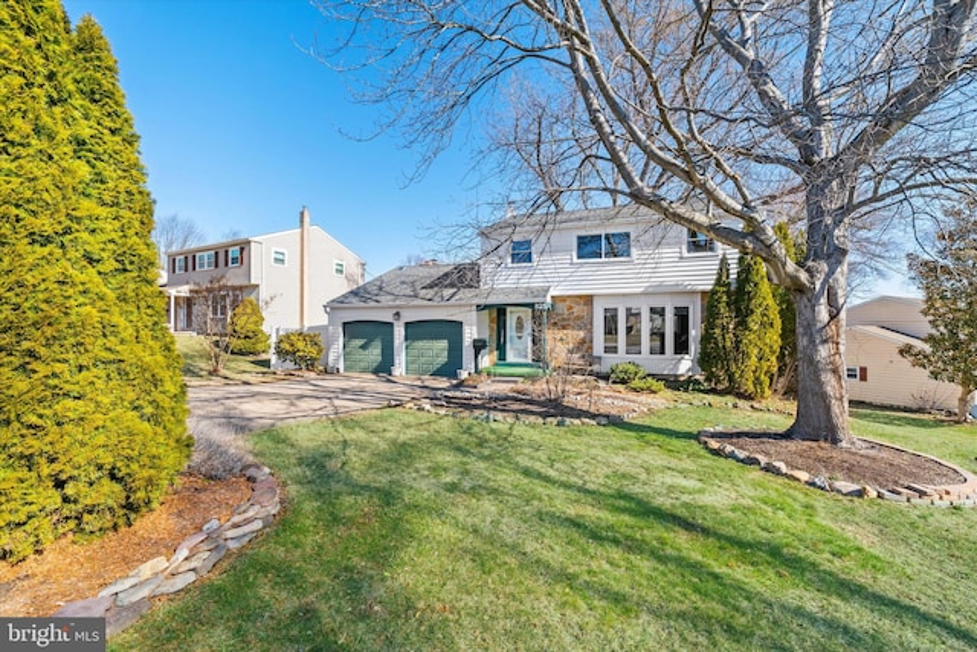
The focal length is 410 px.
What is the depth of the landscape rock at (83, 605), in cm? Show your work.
Opposite edges: (54, 612), (111, 606)
True size ~ 32.9 cm
Size in the image = sqrt((111 - 54)**2 + (612 - 606)**2) = 57 px
Depth = focal length * true size / size in the image = 410 * 32.9 / 57 = 236.6 cm
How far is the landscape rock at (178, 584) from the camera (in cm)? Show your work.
Opposite edges: (153, 593), (196, 574)
True size ~ 30.9 cm
Size in the image = sqrt((196 - 153)**2 + (593 - 574)**2) = 47 px
Depth = focal length * true size / size in the image = 410 * 30.9 / 47 = 269.6 cm
